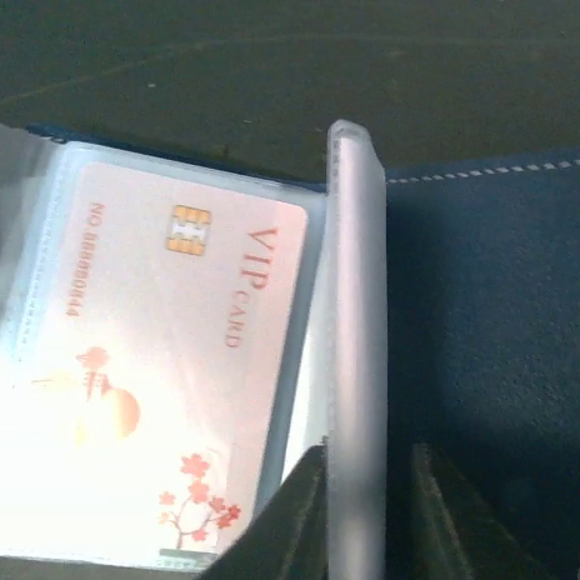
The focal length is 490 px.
<question>Which side would I find the blue cover at (484, 394) on relative to my fingers, left or right?</question>
<answer>right</answer>
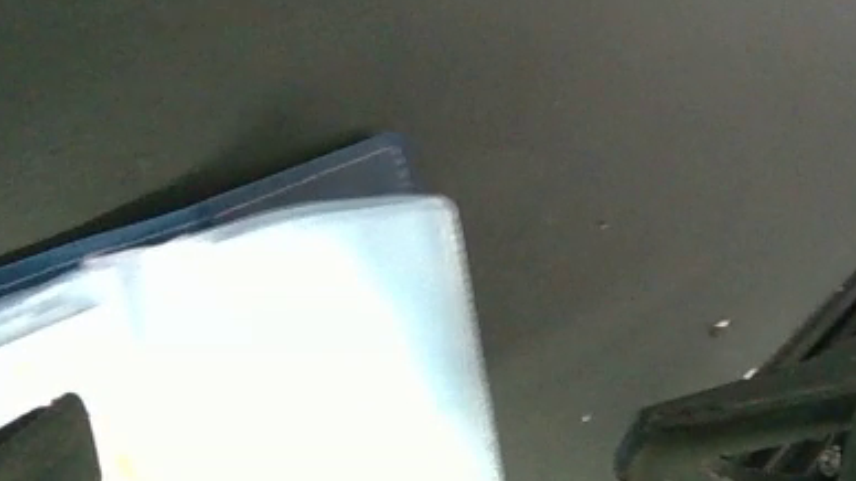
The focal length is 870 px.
<question>Which side would I find the dark blue cover at (367, 170) on relative to my fingers, left or right?</question>
<answer>left</answer>
